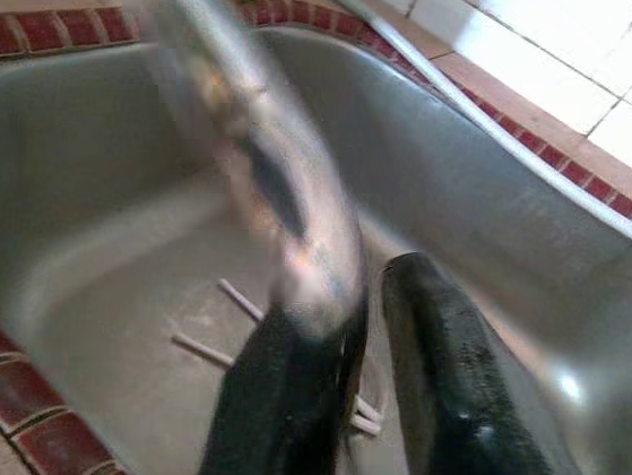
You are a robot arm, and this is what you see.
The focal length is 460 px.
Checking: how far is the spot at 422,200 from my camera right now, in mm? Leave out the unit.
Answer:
373
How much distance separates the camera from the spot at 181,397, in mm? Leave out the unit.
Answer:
282
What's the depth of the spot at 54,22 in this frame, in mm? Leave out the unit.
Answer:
222
